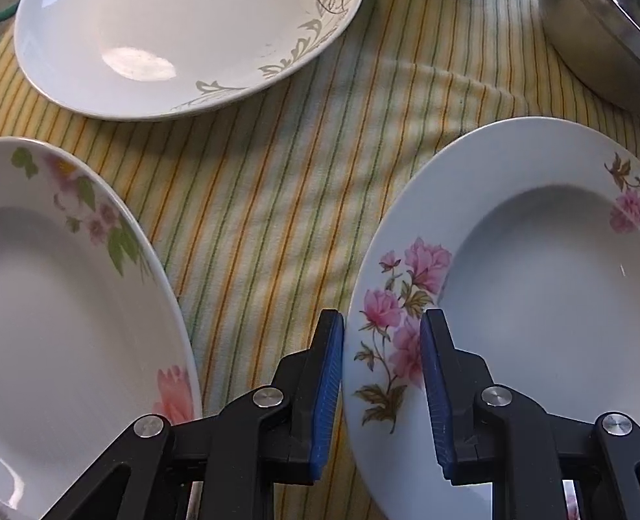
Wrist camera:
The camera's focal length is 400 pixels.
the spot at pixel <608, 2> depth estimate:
121 mm
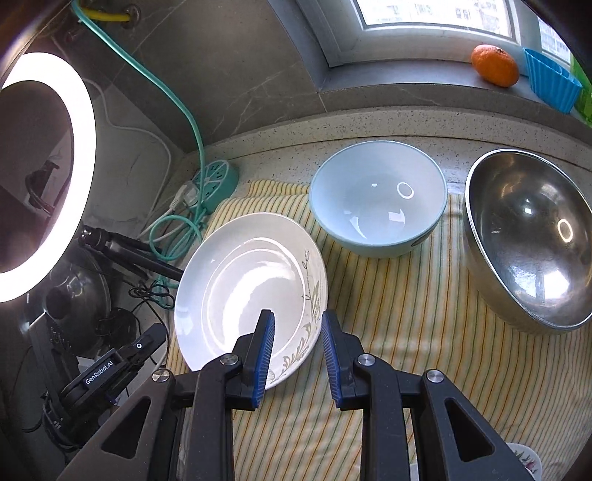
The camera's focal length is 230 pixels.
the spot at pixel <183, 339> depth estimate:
215 mm
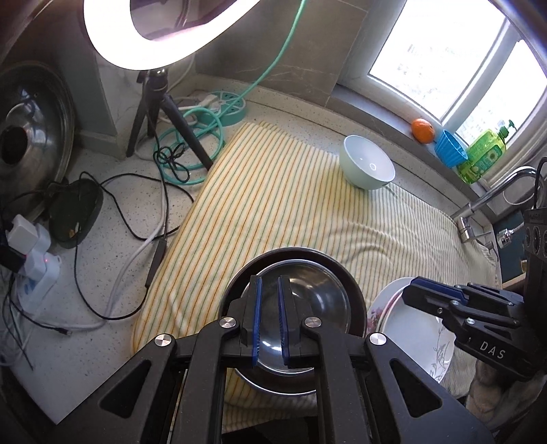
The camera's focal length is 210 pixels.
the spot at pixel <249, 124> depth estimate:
369 mm
